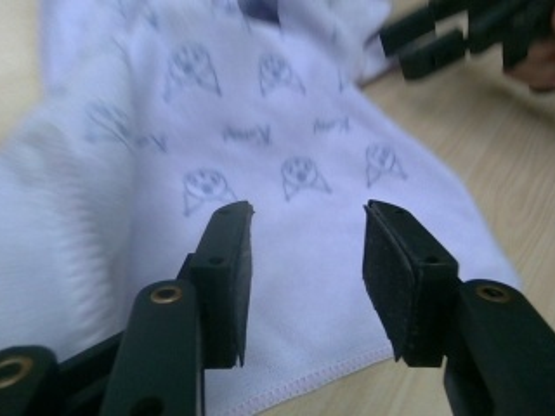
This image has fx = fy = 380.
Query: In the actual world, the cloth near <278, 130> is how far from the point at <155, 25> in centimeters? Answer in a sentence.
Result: The point at <155, 25> lies at a distance from the cloth near <278, 130> of about 8.6 cm.
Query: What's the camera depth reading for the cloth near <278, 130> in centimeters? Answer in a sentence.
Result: Relative to the camera, the cloth near <278, 130> sits at a depth of 22.3 cm.
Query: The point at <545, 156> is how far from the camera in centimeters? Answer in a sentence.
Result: The range from the camera to the point at <545, 156> is 29.6 cm.
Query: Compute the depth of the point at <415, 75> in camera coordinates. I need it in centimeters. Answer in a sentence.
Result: From the lens, the point at <415, 75> is about 25.4 cm away.
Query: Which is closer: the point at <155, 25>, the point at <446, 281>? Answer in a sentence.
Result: Depth-wise, of the point at <155, 25> and the point at <446, 281>, the nearer is the point at <446, 281>.
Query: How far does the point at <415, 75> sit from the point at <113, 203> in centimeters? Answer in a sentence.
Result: The direct distance between the point at <113, 203> and the point at <415, 75> works out to 21.4 cm.
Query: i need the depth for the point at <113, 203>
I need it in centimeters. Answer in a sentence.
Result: The point at <113, 203> lies at roughly 12.7 cm from the camera.
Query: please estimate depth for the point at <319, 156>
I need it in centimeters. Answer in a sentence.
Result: Along the camera's viewing axis, the point at <319, 156> is 22.3 cm out.
